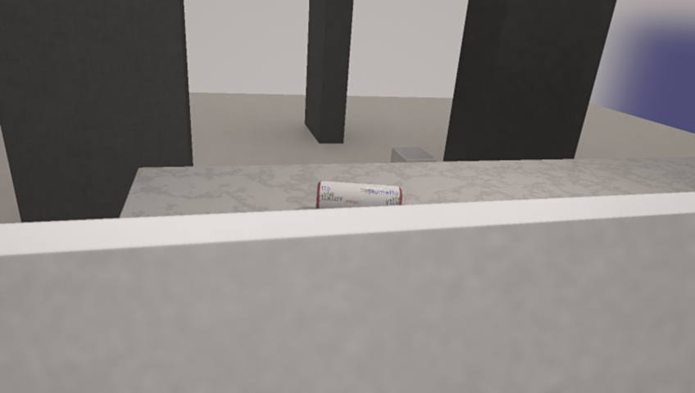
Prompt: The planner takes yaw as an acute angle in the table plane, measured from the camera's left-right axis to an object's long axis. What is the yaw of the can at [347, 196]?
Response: about 0 degrees

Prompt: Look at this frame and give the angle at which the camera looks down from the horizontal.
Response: about 22 degrees

